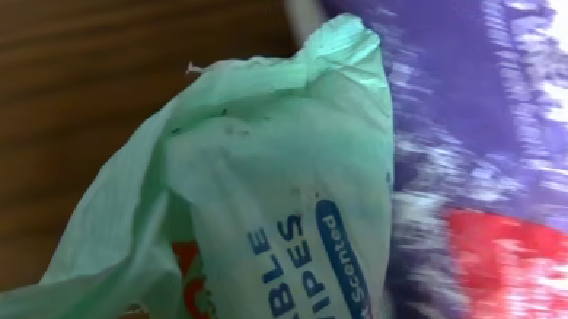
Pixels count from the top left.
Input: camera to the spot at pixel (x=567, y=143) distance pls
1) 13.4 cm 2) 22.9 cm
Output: 1) 13.4 cm
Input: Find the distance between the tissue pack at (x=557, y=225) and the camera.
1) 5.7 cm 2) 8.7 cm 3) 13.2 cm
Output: 3) 13.2 cm
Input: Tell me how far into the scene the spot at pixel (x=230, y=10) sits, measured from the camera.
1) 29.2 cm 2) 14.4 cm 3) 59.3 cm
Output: 2) 14.4 cm
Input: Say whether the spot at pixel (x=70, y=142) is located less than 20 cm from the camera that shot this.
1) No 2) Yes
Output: 2) Yes
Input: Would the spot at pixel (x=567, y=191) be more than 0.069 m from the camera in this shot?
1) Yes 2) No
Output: 1) Yes
